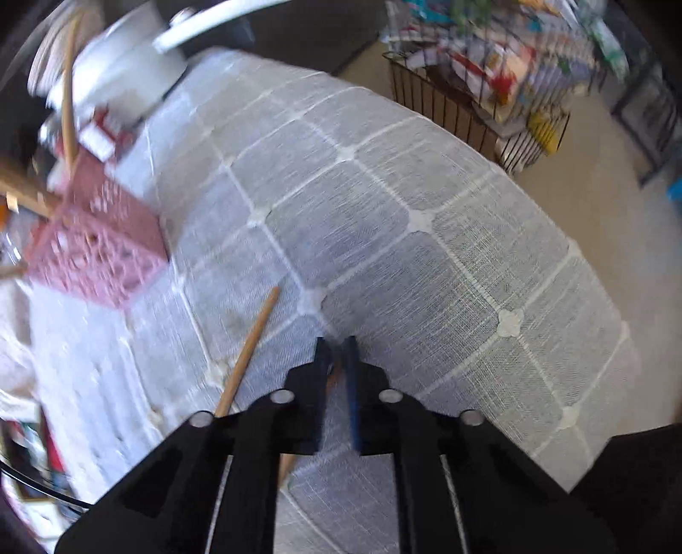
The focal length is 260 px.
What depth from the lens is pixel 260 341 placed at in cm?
13.8

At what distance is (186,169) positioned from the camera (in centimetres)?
20.1

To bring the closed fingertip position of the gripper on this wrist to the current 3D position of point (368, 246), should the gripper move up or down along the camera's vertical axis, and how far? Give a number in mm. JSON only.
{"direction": "up", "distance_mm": 56}

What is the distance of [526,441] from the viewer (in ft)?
0.294

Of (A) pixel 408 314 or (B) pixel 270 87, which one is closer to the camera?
(A) pixel 408 314

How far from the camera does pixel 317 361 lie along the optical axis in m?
0.102

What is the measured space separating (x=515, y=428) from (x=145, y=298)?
0.856 feet

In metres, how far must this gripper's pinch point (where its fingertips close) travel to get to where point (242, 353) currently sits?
0.054

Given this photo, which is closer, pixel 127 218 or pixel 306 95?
pixel 127 218

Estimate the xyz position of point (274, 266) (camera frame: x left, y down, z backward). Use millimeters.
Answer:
(36, -9, -150)

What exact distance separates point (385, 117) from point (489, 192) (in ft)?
0.311

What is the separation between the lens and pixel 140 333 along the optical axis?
0.524 ft

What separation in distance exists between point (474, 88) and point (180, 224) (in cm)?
40.5

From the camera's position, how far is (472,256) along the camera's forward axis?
0.125m

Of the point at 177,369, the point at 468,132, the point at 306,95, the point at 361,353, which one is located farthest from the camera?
the point at 468,132

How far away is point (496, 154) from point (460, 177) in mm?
297

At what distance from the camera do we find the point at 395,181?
0.485ft

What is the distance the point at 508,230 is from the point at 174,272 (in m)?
0.222

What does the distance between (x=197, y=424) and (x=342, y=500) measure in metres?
0.092

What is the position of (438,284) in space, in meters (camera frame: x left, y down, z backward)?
(-0.051, 0.001, -0.125)

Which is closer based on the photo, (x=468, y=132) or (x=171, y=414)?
(x=171, y=414)

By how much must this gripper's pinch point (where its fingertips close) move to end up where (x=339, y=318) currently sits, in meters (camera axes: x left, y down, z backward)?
(-0.001, -0.018, -0.003)

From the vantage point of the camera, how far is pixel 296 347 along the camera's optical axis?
0.435 ft

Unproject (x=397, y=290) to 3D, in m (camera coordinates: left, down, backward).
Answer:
(-0.031, 0.004, -0.129)

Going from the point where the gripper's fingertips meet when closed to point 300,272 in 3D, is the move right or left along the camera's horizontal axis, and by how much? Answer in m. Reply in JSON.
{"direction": "left", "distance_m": 0.021}

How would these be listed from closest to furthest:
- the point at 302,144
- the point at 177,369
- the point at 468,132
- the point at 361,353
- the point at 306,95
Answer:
the point at 361,353 → the point at 177,369 → the point at 302,144 → the point at 306,95 → the point at 468,132

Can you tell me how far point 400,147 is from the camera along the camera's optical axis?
0.155 metres
